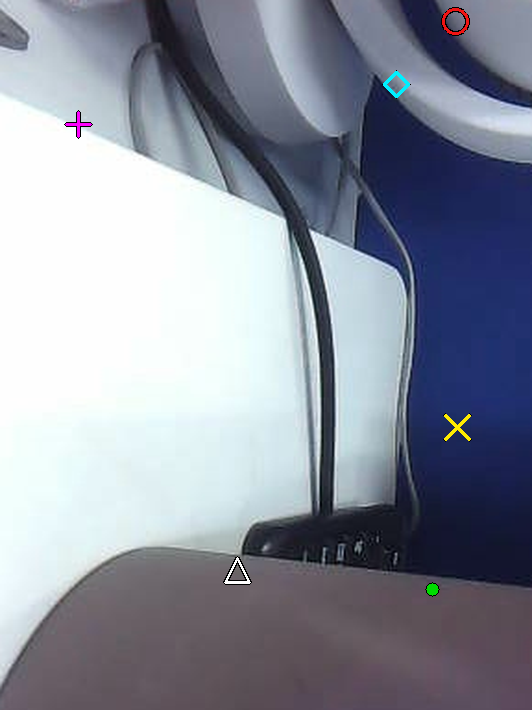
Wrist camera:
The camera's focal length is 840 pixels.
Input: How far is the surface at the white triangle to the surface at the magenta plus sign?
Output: 206 millimetres
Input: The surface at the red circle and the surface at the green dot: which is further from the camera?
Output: the surface at the red circle
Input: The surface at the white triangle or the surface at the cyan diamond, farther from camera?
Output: the surface at the cyan diamond
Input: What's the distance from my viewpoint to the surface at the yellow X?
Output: 620 millimetres
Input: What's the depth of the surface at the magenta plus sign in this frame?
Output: 370 millimetres
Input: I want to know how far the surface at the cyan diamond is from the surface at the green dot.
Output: 280 millimetres
